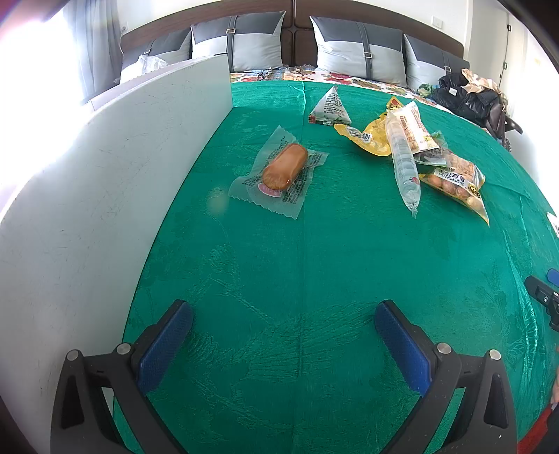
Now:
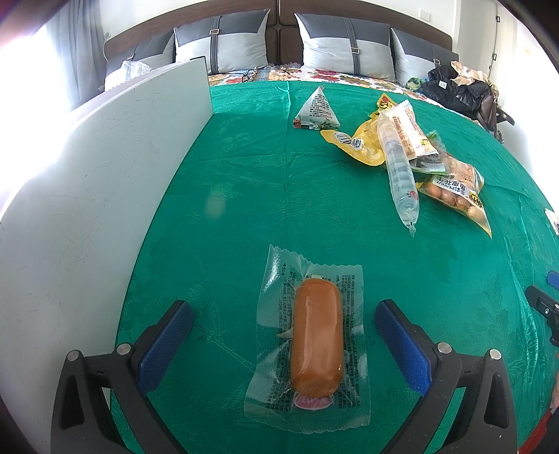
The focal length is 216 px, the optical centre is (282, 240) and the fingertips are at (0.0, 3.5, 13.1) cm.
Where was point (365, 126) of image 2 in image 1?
[374, 123]
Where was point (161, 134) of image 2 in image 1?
[189, 117]
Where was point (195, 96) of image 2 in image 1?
[218, 88]
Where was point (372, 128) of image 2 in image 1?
[380, 125]
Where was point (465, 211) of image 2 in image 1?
[464, 200]
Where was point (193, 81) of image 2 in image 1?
[217, 73]
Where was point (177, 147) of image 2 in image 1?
[202, 133]
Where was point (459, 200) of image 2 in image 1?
[458, 190]
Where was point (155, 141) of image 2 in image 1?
[185, 123]
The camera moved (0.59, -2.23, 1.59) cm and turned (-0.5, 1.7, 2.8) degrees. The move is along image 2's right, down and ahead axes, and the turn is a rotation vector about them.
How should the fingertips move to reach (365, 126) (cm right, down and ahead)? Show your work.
Match in image 1: (374, 123)
Lens distortion: too large to triangulate
Depth ~ 21.1 cm
Right of the camera ~ 9.7 cm
Down from the camera ~ -13.1 cm
Offset = (right, down, depth) - fingertips = (9.7, -13.1, 21.1) - (0.0, 3.5, 13.1) = (9.7, -16.6, 8.0) cm
Between the fingers? no
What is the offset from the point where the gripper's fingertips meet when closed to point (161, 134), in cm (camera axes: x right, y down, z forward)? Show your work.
Match in image 1: (189, 117)
Lens distortion: too large to triangulate
Depth ~ 15.4 cm
Right of the camera ~ -10.8 cm
Down from the camera ~ -9.5 cm
Offset = (right, down, depth) - fingertips = (-10.8, -9.5, 15.4) - (0.0, 3.5, 13.1) = (-10.8, -13.0, 2.3) cm
Between the fingers? no
